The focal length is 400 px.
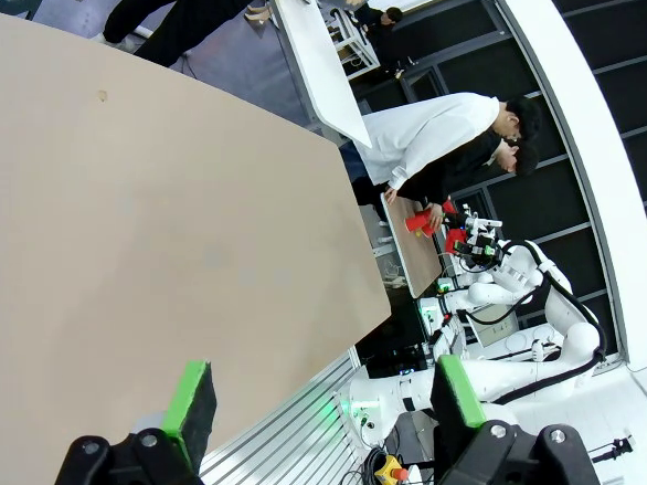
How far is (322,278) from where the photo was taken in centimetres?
89.3

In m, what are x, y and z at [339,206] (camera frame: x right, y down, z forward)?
(0.045, -0.104, 1.141)

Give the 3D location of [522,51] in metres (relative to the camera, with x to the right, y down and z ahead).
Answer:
(2.083, -2.027, 3.533)

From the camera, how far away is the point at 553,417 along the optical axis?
311.5 cm

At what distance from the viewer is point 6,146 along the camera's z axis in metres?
0.320

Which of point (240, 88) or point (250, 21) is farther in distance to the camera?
point (250, 21)

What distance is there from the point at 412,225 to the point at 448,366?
2.195m

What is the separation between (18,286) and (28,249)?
0.134 ft

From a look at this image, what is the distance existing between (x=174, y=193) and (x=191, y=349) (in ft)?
0.729

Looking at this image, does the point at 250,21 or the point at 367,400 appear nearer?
the point at 367,400

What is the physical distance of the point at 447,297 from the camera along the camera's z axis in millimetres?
2169

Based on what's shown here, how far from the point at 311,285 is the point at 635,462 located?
3121 mm

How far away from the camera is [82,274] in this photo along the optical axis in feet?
1.233

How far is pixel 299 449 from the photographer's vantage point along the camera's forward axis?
81.9cm

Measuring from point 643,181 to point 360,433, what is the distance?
391.4 cm

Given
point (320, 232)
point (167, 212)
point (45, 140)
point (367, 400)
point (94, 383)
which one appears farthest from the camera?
point (367, 400)

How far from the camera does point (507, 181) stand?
3889mm

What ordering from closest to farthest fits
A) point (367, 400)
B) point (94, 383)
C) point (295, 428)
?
point (94, 383), point (295, 428), point (367, 400)

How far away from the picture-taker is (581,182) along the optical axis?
348.1cm

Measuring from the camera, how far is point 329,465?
89.8 centimetres

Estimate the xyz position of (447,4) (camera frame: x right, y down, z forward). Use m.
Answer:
(1.350, -2.613, 3.727)

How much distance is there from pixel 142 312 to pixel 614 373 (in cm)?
455.1

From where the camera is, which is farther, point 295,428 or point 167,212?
point 295,428
